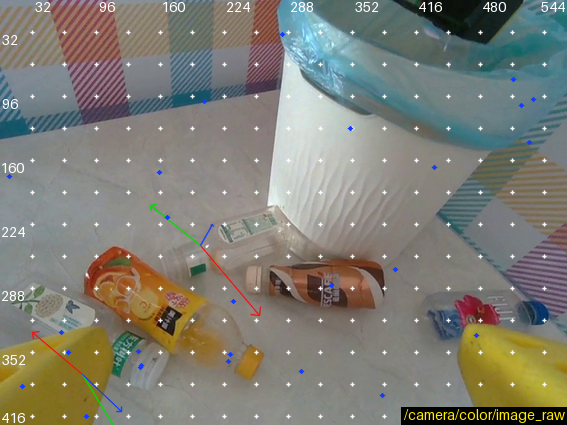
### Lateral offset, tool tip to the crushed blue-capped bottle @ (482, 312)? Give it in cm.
right: 23.8 centimetres

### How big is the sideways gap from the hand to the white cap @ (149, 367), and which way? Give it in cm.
left: 12.2 centimetres

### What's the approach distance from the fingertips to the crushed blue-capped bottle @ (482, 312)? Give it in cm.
24.7 centimetres

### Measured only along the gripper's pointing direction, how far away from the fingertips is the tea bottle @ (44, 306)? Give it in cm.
18.3 centimetres

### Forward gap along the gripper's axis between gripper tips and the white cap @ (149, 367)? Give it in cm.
15.4 centimetres

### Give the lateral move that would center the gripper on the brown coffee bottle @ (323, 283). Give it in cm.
right: 4.9 centimetres

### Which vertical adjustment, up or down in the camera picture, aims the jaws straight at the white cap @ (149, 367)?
down

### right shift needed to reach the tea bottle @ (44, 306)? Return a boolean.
false

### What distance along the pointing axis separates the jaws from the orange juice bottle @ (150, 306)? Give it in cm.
20.1 centimetres

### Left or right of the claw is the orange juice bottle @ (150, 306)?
left

